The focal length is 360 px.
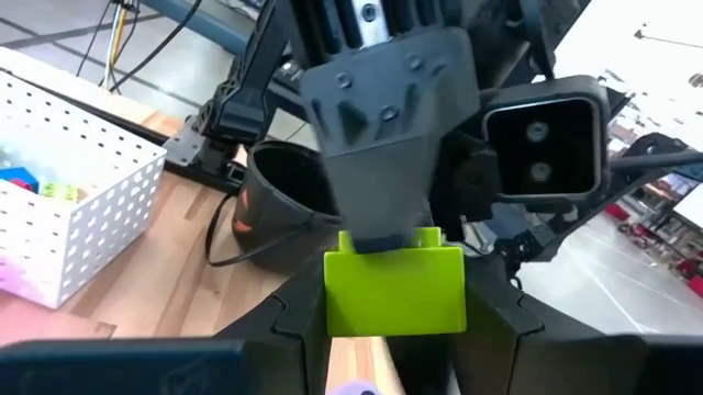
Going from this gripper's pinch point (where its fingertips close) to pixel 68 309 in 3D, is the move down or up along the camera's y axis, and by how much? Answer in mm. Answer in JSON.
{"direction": "down", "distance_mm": 85}

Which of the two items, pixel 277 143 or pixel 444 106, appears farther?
pixel 277 143

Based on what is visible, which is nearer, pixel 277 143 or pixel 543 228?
pixel 277 143

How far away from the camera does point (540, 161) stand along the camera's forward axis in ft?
0.50

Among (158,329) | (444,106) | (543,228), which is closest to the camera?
(444,106)

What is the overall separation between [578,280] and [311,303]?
3.98 meters

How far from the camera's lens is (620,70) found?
3063 millimetres

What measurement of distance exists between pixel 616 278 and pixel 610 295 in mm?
654

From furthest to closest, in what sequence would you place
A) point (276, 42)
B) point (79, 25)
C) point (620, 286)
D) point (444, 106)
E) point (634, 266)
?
point (634, 266) > point (620, 286) > point (79, 25) > point (276, 42) > point (444, 106)

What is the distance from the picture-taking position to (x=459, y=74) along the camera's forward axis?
0.371 feet

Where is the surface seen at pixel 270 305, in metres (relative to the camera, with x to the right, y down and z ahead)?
(-0.016, 0.021, 0.069)

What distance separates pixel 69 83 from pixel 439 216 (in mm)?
745

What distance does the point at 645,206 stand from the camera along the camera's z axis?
4.58 m

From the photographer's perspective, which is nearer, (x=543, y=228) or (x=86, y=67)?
(x=543, y=228)

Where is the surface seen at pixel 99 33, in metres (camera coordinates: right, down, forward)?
(-2.036, -1.336, 2.807)

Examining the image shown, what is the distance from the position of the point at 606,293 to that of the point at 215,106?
4.08 metres

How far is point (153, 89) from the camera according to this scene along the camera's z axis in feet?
7.75

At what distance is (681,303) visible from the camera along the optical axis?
13.362ft

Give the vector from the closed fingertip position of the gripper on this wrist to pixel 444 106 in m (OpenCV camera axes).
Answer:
(0.019, -0.049, 0.004)

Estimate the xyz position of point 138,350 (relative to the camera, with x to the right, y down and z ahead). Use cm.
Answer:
(-2.1, 1.5, 3.5)

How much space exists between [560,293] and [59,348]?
352.2cm

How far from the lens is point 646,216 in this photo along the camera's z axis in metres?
4.51

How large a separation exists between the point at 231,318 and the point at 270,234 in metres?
0.11

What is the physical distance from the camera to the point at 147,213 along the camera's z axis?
42.8cm

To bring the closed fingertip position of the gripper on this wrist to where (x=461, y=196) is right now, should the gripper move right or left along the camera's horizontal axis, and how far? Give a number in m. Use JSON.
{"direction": "right", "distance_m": 0.038}

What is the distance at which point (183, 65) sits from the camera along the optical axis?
290.6cm

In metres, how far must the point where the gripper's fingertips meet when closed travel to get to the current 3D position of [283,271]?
0.40
